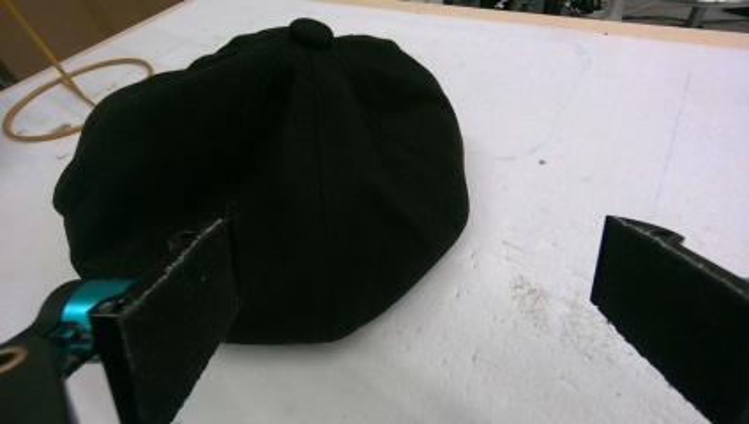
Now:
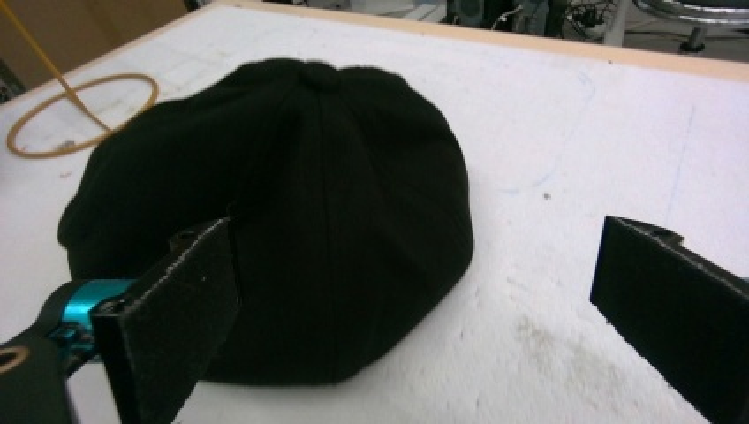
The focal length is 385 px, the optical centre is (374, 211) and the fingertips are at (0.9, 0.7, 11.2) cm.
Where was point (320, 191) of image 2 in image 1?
[313, 146]
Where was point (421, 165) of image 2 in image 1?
[415, 125]
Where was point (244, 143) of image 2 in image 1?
[237, 98]
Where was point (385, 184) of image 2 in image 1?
[379, 142]
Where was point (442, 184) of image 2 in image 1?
[436, 144]
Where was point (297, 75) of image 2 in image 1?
[288, 33]
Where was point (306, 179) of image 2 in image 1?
[299, 133]
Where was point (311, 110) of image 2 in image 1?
[302, 64]
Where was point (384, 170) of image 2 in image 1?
[377, 129]
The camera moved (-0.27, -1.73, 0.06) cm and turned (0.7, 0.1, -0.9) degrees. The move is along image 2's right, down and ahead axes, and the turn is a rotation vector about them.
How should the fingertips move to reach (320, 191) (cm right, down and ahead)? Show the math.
Match in image 1: (313, 146)
Lens distortion: small
Corrected for the turn = (313, 146) rotated by (-0.7, -0.1, 0.9) degrees = (313, 150)
Shift in y = 150 - 191 = -41 px
Pixels from centre = 150 - 211 = -61 px
Depth = (focal length × move down - pixels from centre × move ahead) / shift = (385 × (-1.73) - (-61) × 0.06) / (-41) = (-666.05 - (-3.66)) / (-41) = -662.39 / (-41) = 16.2 cm
Right of the camera = (x - centre x) × depth / focal length = (320 - 374) × 16.2 / 385 = -2.3 cm
Down from the camera = (y - centre y) × depth / focal length = (191 - 211) × 16.2 / 385 = -0.8 cm
Offset = (right, down, depth) - fingertips = (-2.3, -0.8, 16.2) - (0.9, 0.7, 11.2) = (-3.2, -1.5, 5.0) cm
Between the fingers? no
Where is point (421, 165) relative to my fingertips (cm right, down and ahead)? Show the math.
Match in image 1: (415, 125)
Lens distortion: small
Corrected for the turn = (415, 125) rotated by (-0.7, -0.1, 0.9) degrees = (416, 131)
Shift in y = 131 - 165 = -34 px
Pixels from centre = 131 - 211 = -80 px
Depth = (focal length × move down - pixels from centre × move ahead) / shift = (385 × (-1.73) - (-80) × 0.06) / (-34) = (-666.05 - (-4.8)) / (-34) = -661.25 / (-34) = 19.4 cm
Right of the camera = (x - centre x) × depth / focal length = (421 - 374) × 19.4 / 385 = 2.4 cm
Down from the camera = (y - centre y) × depth / focal length = (165 - 211) × 19.4 / 385 = -2.3 cm
Offset = (right, down, depth) - fingertips = (2.4, -2.3, 19.4) - (0.9, 0.7, 11.2) = (1.5, -3.0, 8.2) cm
Between the fingers? no
